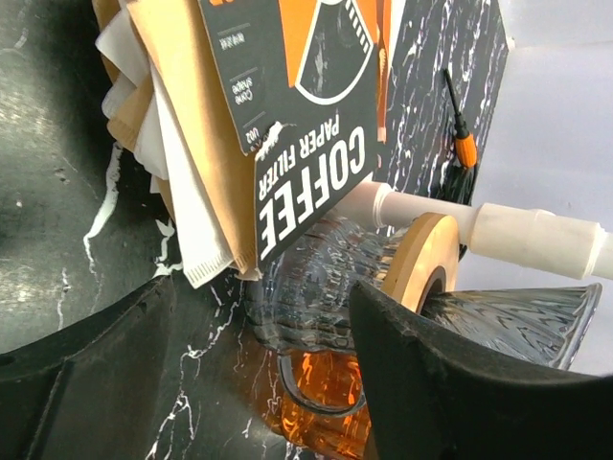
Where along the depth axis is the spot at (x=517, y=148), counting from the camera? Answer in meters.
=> 0.829m
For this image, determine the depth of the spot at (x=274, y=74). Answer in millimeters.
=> 168mm
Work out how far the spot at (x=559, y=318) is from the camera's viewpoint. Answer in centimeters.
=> 19.2cm
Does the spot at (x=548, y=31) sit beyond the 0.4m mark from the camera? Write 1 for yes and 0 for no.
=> 1
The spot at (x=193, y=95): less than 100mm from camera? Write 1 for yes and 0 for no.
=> 0
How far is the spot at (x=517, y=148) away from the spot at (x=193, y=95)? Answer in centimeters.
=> 82.3cm
